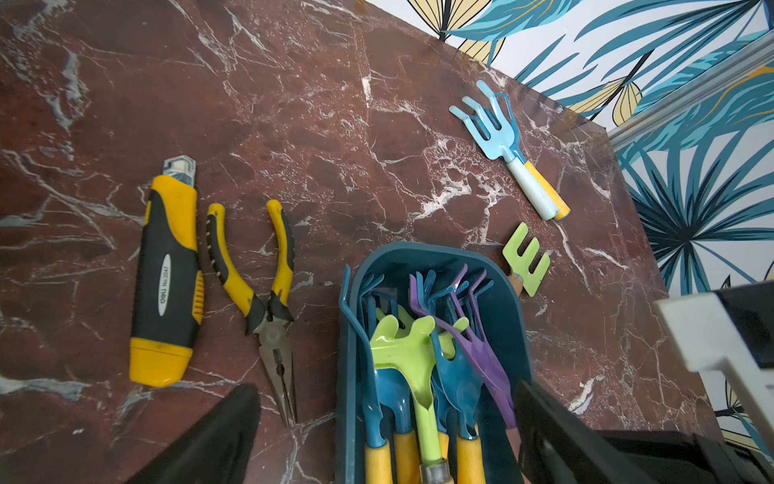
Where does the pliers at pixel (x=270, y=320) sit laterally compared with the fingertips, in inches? 3.5 in left or so.
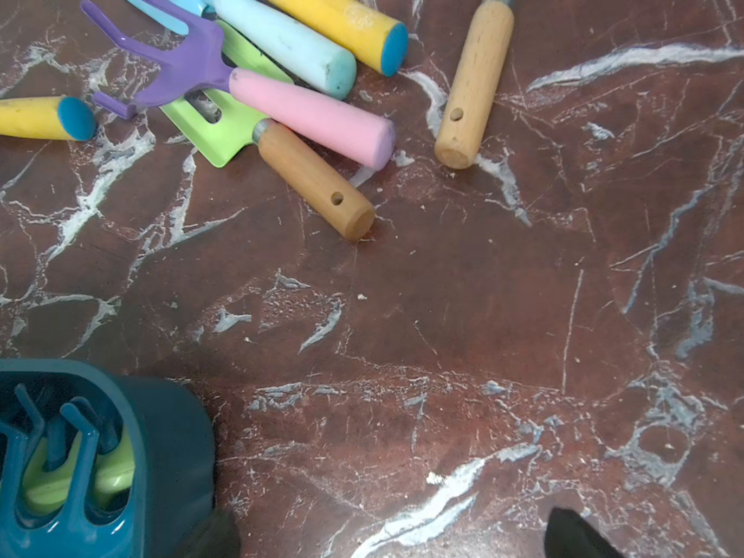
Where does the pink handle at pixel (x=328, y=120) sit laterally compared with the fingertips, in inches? 1.4 in left or so.
